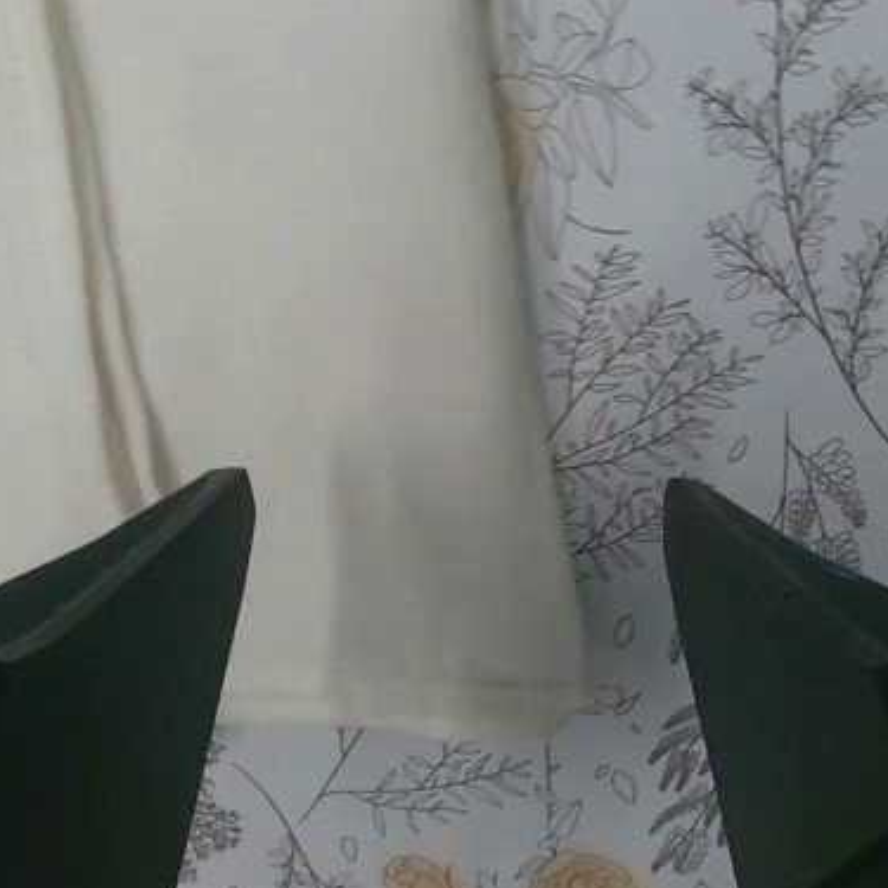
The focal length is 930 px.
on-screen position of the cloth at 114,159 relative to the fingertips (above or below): above
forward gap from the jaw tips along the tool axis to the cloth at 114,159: 7.5cm
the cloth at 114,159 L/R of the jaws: left
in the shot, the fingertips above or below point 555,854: above
